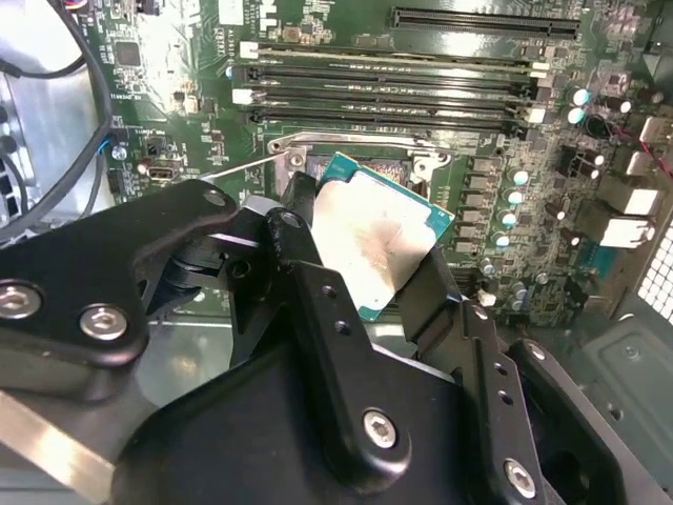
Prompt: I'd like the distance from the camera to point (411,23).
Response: Maybe 20.4 centimeters.

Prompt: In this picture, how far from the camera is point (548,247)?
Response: About 26.7 centimeters from the camera.

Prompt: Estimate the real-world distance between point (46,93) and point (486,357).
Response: Best guess: 26.4 centimeters.

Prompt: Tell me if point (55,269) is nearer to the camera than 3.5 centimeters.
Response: no

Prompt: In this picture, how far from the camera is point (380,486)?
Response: Approximately 5.9 centimeters.

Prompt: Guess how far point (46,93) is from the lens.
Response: It's roughly 23.1 centimeters from the lens.

